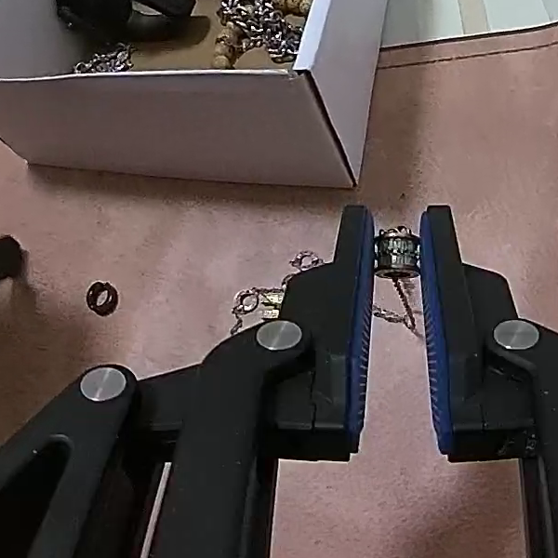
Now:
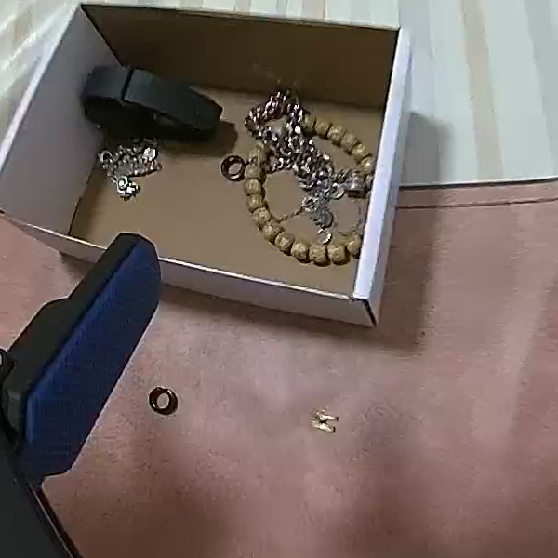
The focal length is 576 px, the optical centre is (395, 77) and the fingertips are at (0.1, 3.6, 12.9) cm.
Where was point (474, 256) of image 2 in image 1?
[463, 108]
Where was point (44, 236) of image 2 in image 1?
out of view
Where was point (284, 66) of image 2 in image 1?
out of view
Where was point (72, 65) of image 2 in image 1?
out of view
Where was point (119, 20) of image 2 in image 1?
out of view
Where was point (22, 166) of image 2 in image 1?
out of view
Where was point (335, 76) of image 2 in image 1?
out of view
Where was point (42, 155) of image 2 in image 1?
[9, 41]
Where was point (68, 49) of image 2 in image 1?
out of view
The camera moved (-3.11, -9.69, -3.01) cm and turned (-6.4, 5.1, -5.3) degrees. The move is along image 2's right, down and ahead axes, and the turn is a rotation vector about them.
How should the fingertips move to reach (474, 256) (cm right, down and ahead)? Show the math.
In image 1: (463, 108)
Lens distortion: small
Without the rotation = (463, 108) rotated by (6.4, -5.1, 5.3) degrees = (411, 47)
Parallax in y = 47 - 256 = -209 px
Pixels from centre = 47 - 77 = -30 px
Depth = (focal length * move down - pixels from centre * move ahead) / parallax = (576 * (-9.69) - (-30) * (-3.01)) / (-209) = (-5581.44 - 90.3) / (-209) = -5671.74 / (-209) = 27.1 cm
Right of the camera ≈ 3.9 cm
Down from the camera ≈ 8.8 cm
Offset = (right, down, depth) - fingertips = (3.9, 8.8, 27.1) - (0.1, 3.6, 12.9) = (3.8, 5.2, 14.2) cm
Between the fingers? no
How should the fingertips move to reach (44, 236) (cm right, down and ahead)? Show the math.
In image 1: out of view, so can't triangulate
Depth by eye ≈ 22.3 cm
Right of the camera ≈ -16.3 cm
Down from the camera ≈ 7.4 cm
Offset = (right, down, depth) - fingertips = (-16.3, 7.4, 22.3) - (0.1, 3.6, 12.9) = (-16.4, 3.8, 9.4) cm
Between the fingers? no
